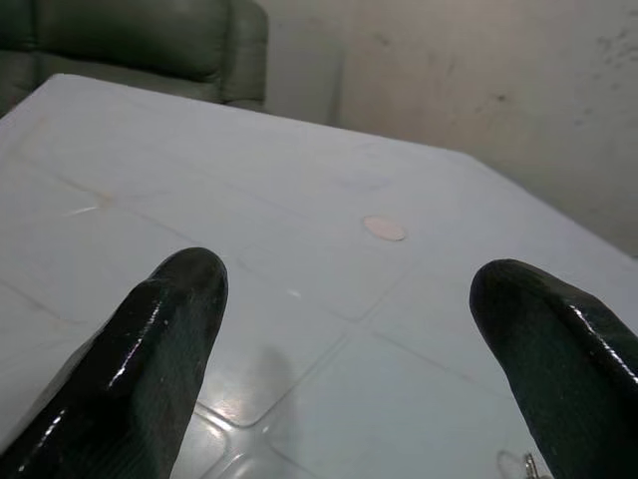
I'd like the distance from the camera to point x=115, y=341. Report lengths in mm.
=> About 61 mm.
How big is the depth gap between point x=489, y=122 and point x=161, y=158, in mm?
=> About 498 mm.
Estimate the distance between the camera and point x=298, y=363. Report lengths in mm.
=> About 238 mm.
